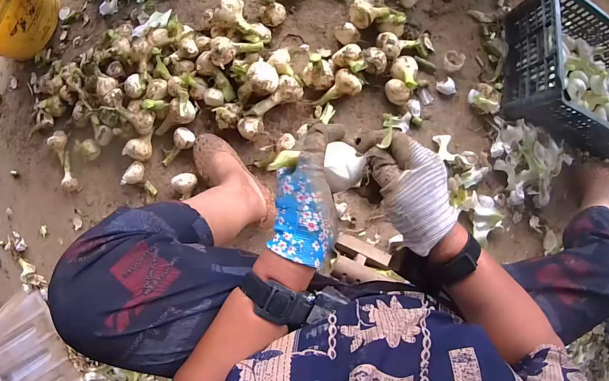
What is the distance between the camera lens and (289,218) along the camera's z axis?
11.49 inches

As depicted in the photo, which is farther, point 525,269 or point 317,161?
point 525,269

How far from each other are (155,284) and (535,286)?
50.0 centimetres

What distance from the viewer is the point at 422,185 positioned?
27.6cm

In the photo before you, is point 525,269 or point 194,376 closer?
point 194,376

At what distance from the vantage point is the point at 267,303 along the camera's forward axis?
0.917ft

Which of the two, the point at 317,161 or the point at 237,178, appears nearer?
the point at 317,161

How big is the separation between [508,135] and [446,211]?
0.499 metres

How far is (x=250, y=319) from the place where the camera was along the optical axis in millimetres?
278

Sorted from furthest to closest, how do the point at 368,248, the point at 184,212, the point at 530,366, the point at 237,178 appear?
the point at 368,248 > the point at 237,178 > the point at 184,212 > the point at 530,366

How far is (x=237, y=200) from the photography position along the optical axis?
509 millimetres

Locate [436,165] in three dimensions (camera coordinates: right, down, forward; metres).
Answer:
(0.121, -0.024, 0.281)

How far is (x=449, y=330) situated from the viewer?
0.871 ft

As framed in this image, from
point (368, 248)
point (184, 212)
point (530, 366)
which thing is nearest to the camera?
point (530, 366)

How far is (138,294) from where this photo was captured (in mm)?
253

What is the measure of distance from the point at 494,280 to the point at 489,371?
0.354 feet

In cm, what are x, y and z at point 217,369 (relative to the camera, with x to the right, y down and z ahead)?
(-8.0, 16.3, 25.7)

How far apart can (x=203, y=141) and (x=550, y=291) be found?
0.667 metres

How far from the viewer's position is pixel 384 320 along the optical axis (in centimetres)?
27.2

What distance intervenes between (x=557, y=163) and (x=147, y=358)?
0.802 metres

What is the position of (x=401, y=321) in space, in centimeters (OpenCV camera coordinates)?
(8.7, 11.5, 26.3)

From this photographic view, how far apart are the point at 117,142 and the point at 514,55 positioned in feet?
3.049

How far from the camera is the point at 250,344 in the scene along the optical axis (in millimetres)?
267
